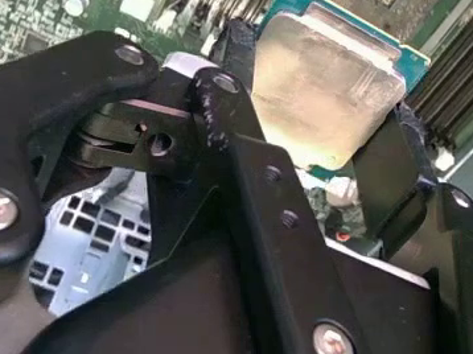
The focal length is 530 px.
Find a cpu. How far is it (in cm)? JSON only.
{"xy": [323, 90], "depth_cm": 14.3}
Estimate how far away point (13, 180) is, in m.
0.065
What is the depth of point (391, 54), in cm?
13.9
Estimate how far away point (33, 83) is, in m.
0.083
